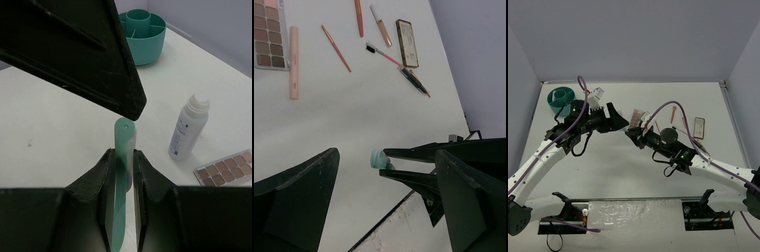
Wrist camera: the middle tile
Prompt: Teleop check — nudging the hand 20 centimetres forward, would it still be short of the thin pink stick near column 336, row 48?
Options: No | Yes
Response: Yes

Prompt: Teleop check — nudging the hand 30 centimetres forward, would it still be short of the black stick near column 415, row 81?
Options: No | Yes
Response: Yes

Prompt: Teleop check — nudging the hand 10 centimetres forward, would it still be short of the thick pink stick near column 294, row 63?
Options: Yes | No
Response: Yes

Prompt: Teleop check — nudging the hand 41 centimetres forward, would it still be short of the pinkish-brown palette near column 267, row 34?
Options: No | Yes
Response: No

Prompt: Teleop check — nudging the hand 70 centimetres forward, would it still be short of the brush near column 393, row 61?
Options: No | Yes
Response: No

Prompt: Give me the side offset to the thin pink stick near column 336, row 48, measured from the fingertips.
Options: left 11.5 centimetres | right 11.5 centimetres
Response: left 11.5 centimetres

